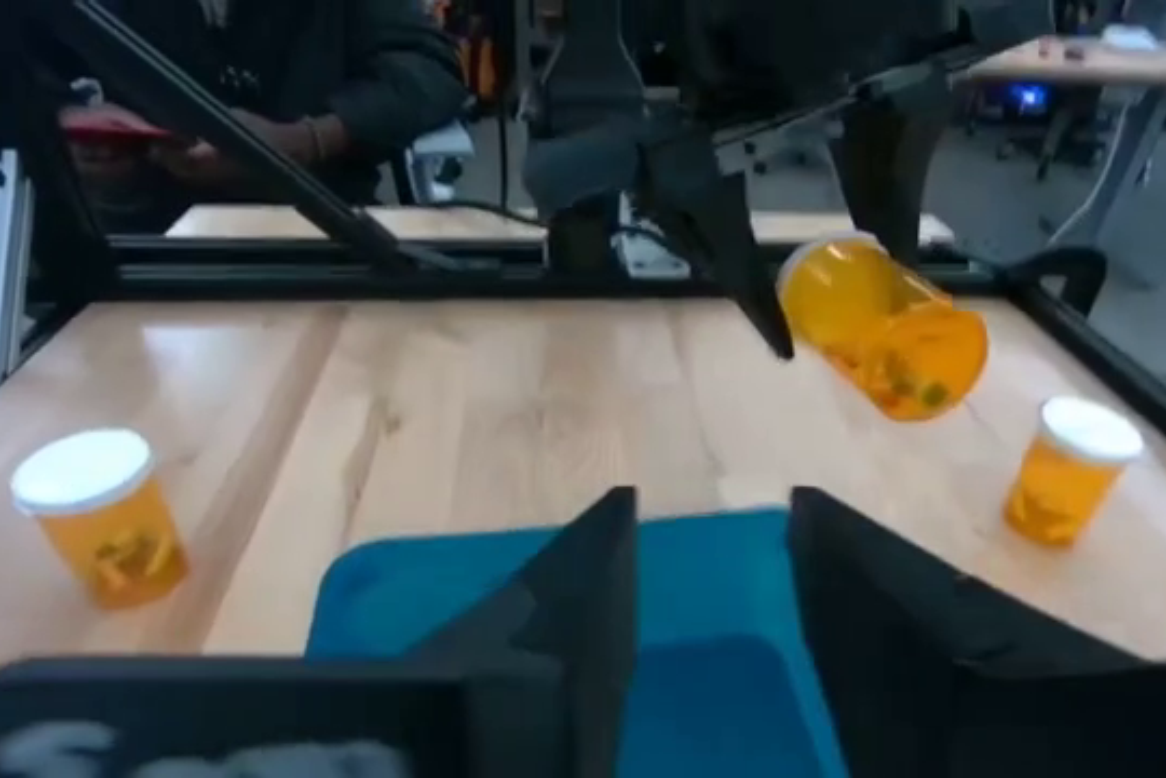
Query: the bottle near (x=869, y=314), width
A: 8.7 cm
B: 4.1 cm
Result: B: 4.1 cm
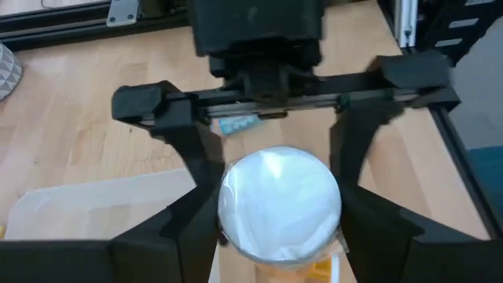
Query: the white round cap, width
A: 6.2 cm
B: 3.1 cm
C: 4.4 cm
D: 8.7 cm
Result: C: 4.4 cm
